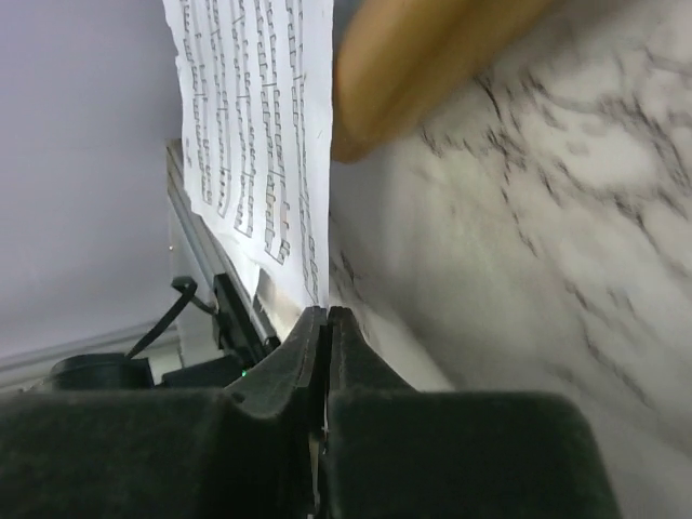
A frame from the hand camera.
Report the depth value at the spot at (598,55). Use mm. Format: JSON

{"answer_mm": 84}

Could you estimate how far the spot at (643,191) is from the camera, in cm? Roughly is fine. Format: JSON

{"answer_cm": 8}

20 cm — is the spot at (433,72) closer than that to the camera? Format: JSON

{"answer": true}

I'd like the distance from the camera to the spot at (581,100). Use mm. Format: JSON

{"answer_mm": 88}

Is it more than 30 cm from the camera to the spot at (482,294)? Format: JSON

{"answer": false}

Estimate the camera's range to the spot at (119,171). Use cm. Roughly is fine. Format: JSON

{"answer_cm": 45}

